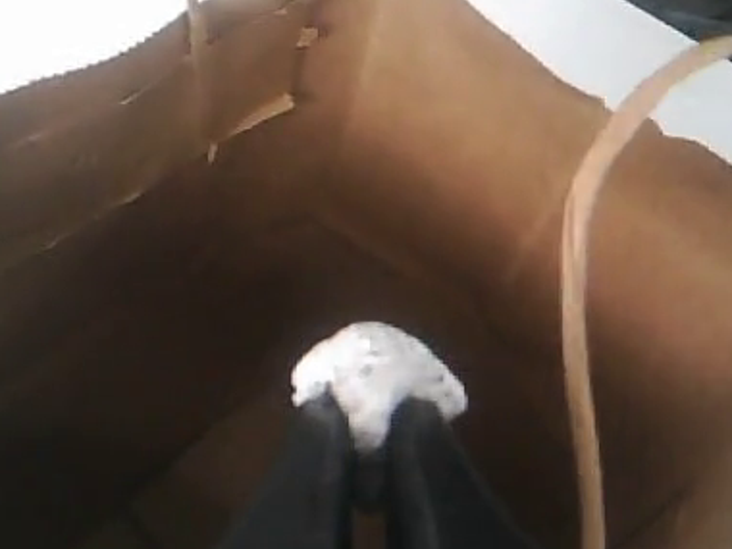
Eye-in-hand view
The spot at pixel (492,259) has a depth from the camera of 30.1 centimetres.
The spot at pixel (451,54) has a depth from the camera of 25.5 centimetres.
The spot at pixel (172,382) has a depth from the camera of 37.4 centimetres.
